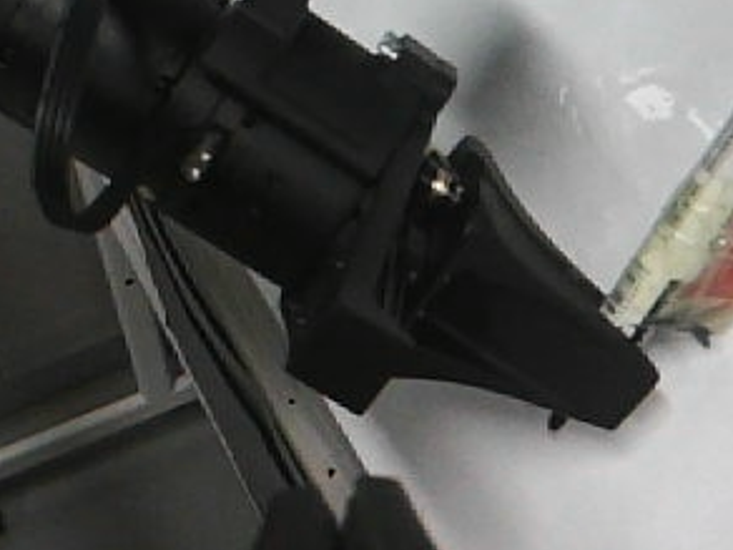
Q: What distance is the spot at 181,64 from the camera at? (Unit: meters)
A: The depth is 0.278 meters.
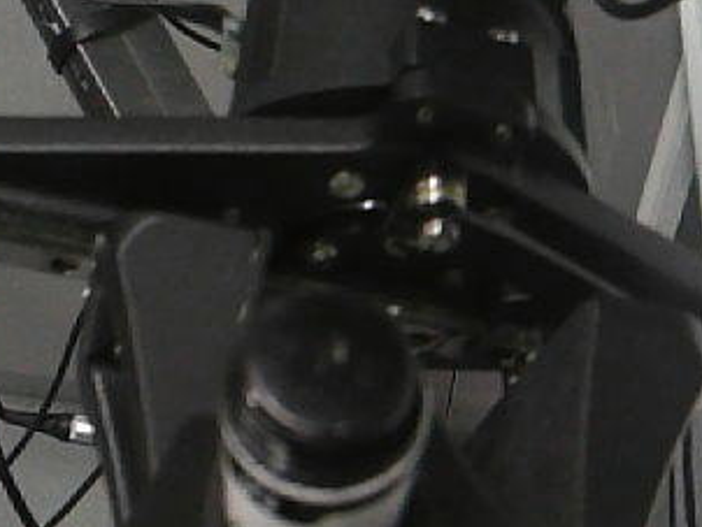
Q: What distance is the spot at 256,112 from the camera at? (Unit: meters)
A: The depth is 0.186 meters.
